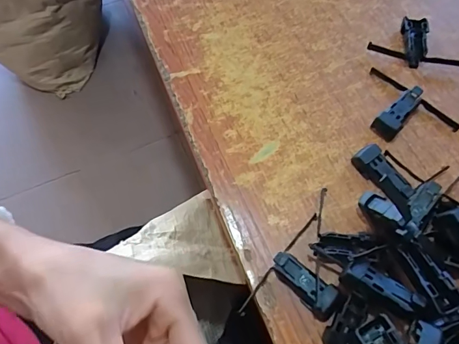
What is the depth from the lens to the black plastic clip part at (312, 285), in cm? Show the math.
Edge pixels: (278, 253), (335, 312)
Actual size across the line of sight ≈ 5.5 cm
Size in the image = √((335 − 278)² + (312 − 253)²) = 82 px
Focal length ≈ 390 px
Depth = focal length × actual size ÷ size in the image = 390 × 5.5 ÷ 82 = 26.2 cm
